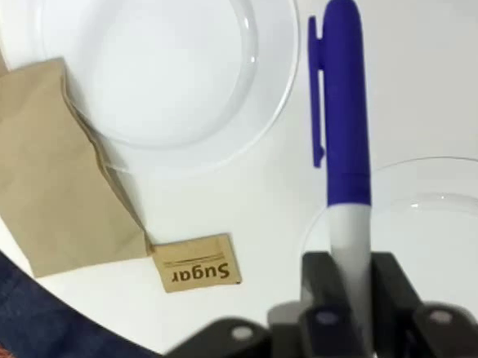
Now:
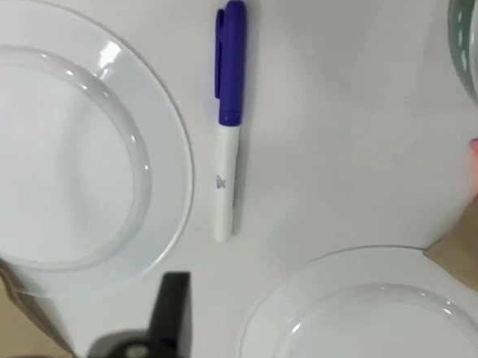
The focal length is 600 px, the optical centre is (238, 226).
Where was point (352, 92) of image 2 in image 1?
[468, 3]
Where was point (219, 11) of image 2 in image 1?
out of view
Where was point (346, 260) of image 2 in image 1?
[424, 168]
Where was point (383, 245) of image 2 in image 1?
[462, 158]
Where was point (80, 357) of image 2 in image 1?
[150, 234]
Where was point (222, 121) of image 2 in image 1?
hidden
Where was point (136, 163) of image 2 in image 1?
[243, 49]
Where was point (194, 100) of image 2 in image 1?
out of view
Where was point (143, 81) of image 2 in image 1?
out of view
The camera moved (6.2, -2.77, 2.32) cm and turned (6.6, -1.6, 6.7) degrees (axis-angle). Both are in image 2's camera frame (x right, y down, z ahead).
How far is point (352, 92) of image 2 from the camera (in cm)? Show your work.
Match in image 1: (468, 3)
Lens distortion: small
Corrected for the turn = (468, 3) rotated by (-6.6, 1.6, -6.7) degrees = (455, 52)
Shift in x = 455 - 352 = 103 px
Pixels from centre = 455 - 238 = 217 px
Depth = (focal length * move right - pixels from centre * move ahead) / shift = (600 * 6.2 - 217 * 2.32) / 103 = (3720 - 503.44) / 103 = 3216.56 / 103 = 31.2 cm
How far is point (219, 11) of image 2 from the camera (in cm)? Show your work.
Match in image 1: out of view, so can't triangulate
Depth by eye ~ 29.8 cm
